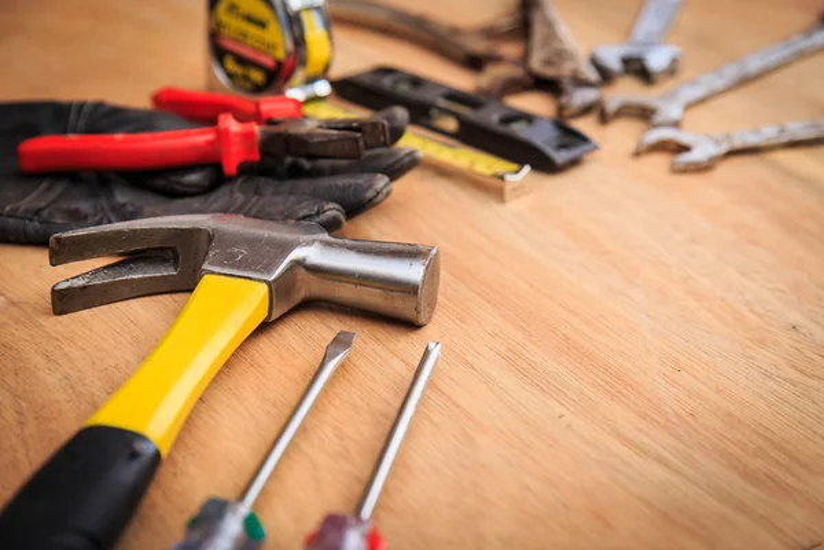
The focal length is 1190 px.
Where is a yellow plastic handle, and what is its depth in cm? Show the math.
Position in the image: (187, 359)
Edge pixels: (128, 429), (253, 281)
Apparent size = √((253 − 128)² + (429 − 281)²) = 194 px
Physical size ≈ 6.3 cm
Depth = focal length × physical size ÷ apparent size = 1190 × 6.3 ÷ 194 = 38.6 cm
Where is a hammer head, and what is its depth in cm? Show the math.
Position in the image: (247, 259)
Edge pixels: (50, 250), (437, 275)
Apparent size = √((437 − 50)² + (275 − 250)²) = 388 px
Physical size ≈ 14.0 cm
Depth = focal length × physical size ÷ apparent size = 1190 × 14.0 ÷ 388 = 42.9 cm
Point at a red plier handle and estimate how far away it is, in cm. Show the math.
Position in the image: (144, 149)
Edge pixels: (18, 157), (257, 143)
Apparent size = √((257 − 18)² + (157 − 143)²) = 239 px
Physical size ≈ 9.6 cm
Depth = focal length × physical size ÷ apparent size = 1190 × 9.6 ÷ 239 = 47.8 cm
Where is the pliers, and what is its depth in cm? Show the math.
Position in the image: (208, 143)
Edge pixels: (18, 151), (386, 124)
Apparent size = √((386 − 18)² + (151 − 124)²) = 369 px
Physical size ≈ 14.9 cm
Depth = focal length × physical size ÷ apparent size = 1190 × 14.9 ÷ 369 = 48.1 cm
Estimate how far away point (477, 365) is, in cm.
42.5
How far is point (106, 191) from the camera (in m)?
0.486
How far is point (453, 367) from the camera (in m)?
0.423
